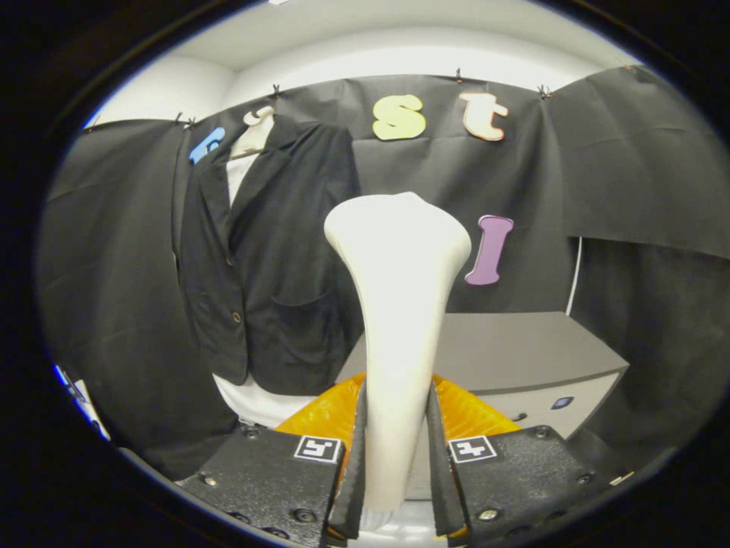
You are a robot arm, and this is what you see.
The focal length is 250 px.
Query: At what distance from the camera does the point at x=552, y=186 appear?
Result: around 49.3 centimeters
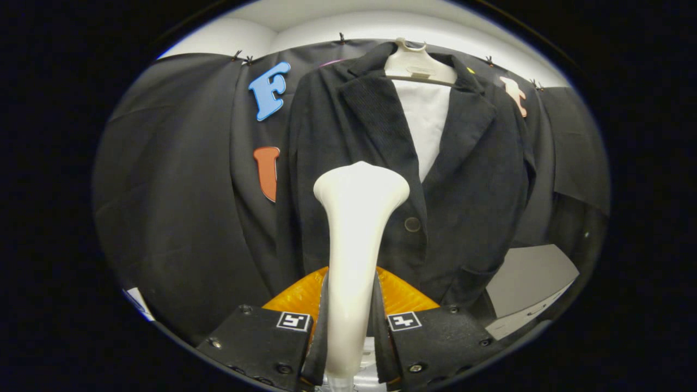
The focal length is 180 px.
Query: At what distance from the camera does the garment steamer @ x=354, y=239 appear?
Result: around 11.9 centimeters
